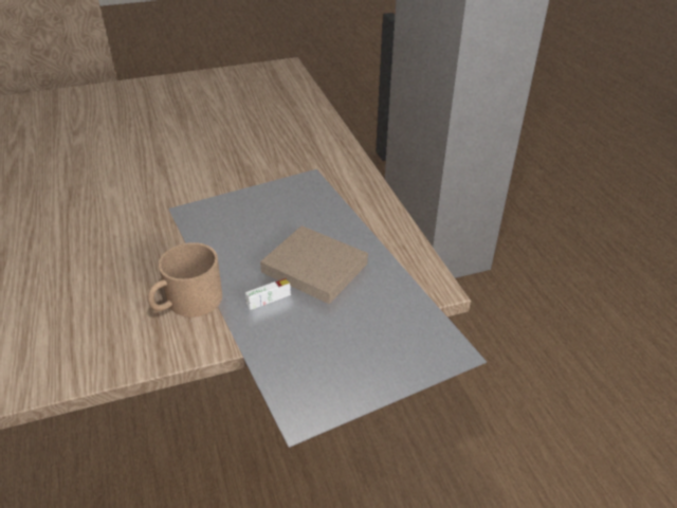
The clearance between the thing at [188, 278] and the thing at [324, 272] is 78 millimeters.
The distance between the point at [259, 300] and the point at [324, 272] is 121 millimeters.
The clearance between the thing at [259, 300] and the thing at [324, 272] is 11 millimeters.
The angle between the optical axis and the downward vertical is 50 degrees.
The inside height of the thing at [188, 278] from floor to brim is 78 millimeters.
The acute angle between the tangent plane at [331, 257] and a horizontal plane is 0 degrees.
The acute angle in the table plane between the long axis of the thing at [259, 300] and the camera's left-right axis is 29 degrees.
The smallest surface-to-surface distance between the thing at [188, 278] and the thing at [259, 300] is 44 millimeters.
